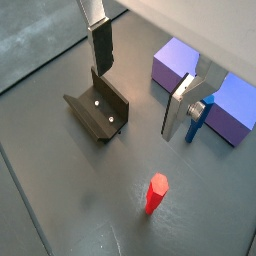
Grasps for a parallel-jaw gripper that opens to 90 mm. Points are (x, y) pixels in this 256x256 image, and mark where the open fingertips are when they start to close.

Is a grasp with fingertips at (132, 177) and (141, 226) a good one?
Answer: No

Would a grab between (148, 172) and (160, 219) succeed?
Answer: Yes

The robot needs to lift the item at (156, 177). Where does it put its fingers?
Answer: [[142, 182], [169, 205]]

